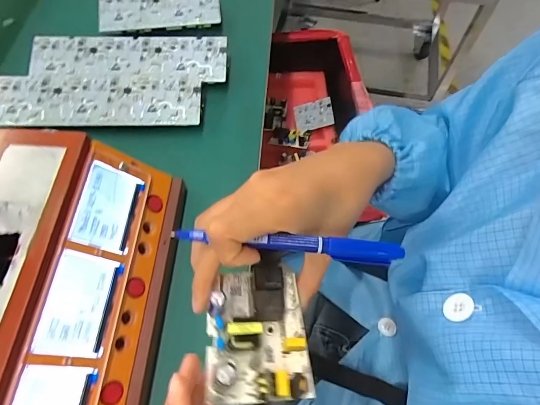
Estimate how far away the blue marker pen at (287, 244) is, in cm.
20.8
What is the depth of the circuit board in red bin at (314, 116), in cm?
74.1
